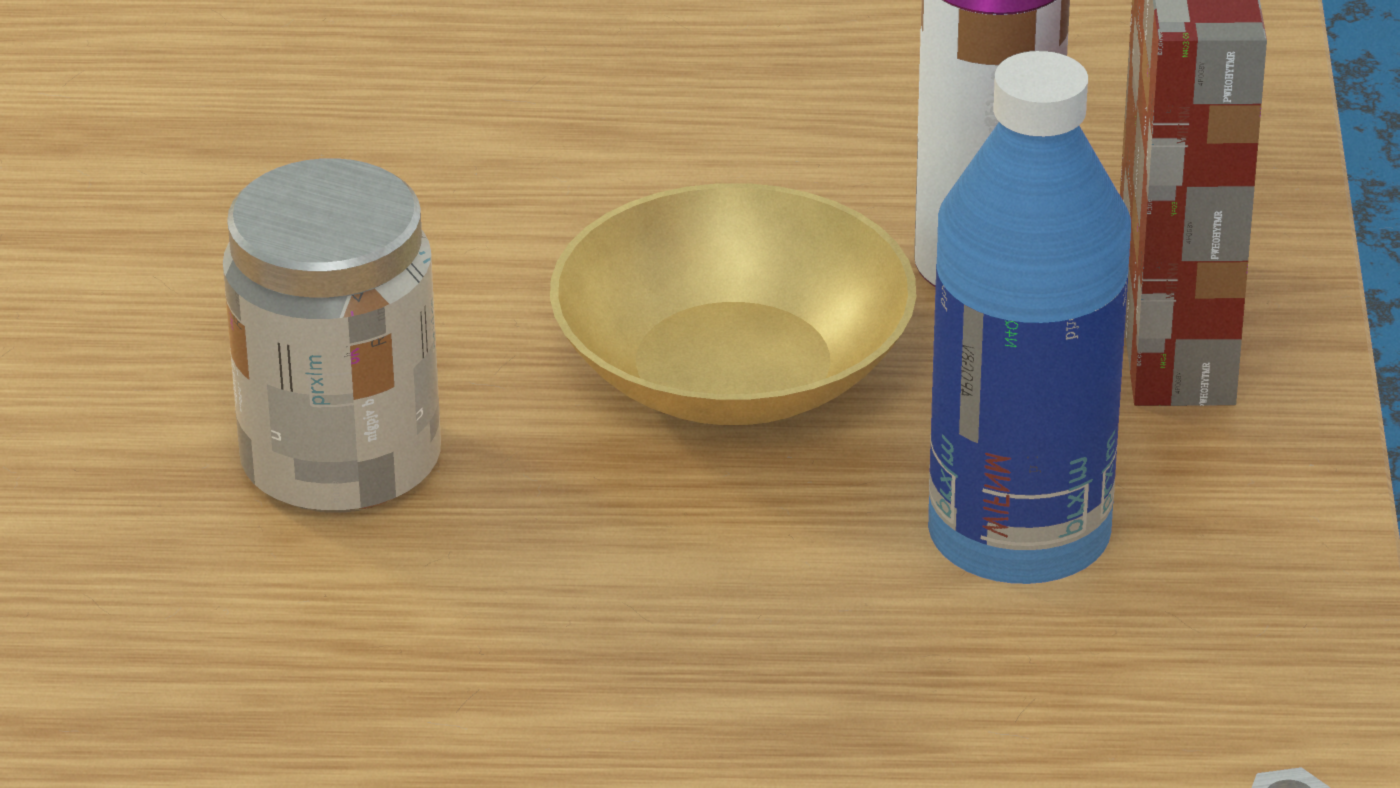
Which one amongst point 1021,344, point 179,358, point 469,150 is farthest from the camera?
point 469,150

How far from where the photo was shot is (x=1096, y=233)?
4.775 feet

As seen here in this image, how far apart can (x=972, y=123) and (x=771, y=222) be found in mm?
93

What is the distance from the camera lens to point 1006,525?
1.516 meters

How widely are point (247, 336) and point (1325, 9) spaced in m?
1.799

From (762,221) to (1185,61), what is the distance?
0.204 metres

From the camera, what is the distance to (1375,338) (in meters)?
2.889

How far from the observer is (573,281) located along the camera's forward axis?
162.1cm

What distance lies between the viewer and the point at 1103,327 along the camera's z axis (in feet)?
4.841

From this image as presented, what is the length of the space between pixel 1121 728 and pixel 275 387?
310mm

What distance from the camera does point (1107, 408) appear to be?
150.1 cm

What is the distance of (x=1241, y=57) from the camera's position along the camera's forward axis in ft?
4.977

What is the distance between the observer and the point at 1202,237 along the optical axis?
5.127ft

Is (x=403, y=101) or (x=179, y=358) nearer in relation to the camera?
(x=179, y=358)

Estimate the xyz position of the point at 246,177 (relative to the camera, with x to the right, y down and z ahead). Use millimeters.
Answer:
(-175, -84, 1727)

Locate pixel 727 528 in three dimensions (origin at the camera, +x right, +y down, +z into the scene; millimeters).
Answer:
(10, 47, 1555)

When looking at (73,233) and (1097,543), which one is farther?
(73,233)
